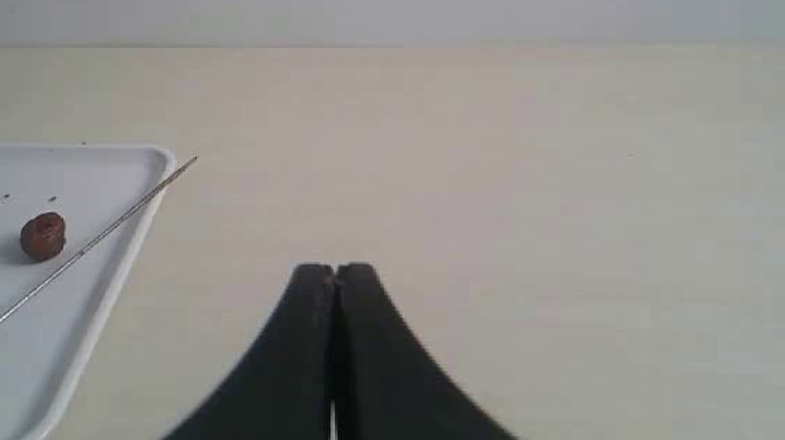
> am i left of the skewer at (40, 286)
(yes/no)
No.
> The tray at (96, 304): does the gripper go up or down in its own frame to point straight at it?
Down.
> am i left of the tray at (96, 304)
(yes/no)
No.
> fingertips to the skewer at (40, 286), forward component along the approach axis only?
About 24.9 cm.
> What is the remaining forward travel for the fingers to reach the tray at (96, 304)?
About 23.4 cm.
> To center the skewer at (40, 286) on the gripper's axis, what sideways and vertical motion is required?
16.7 cm left; 16.0 cm down.
